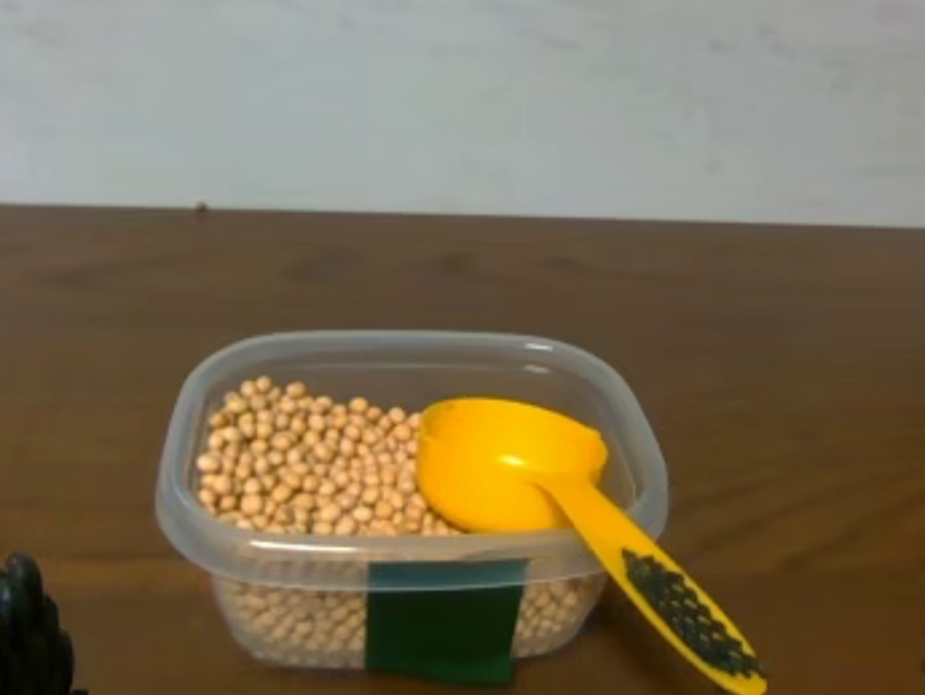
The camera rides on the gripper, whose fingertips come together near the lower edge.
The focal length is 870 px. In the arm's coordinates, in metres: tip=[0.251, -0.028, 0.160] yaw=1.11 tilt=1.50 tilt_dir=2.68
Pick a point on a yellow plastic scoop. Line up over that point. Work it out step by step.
Yellow plastic scoop: at (508, 457)
Where the gripper would land: below the image
Offset right in the image ≈ 0.014 m
Offset up in the image ≈ 0.169 m
Image right, in the arm's axes = (cos(yaw), sin(yaw)) = (cos(1.11), sin(1.11)) = (0.445, 0.896)
Image up, in the arm's axes = (-sin(yaw), cos(yaw)) = (-0.896, 0.445)
Move = offset right * image right + offset up * image up = 0.014 * (0.445, 0.896) + 0.169 * (-0.896, 0.445) = (-0.145, 0.088) m
Goal = tip + move = (0.251, -0.028) + (-0.145, 0.088) = (0.106, 0.060) m
Distance to move = sqrt((-0.145)^2 + 0.088^2) = 0.170 m
Lined up already (within 0.02 m)? 0.170 >= 0.02, so no
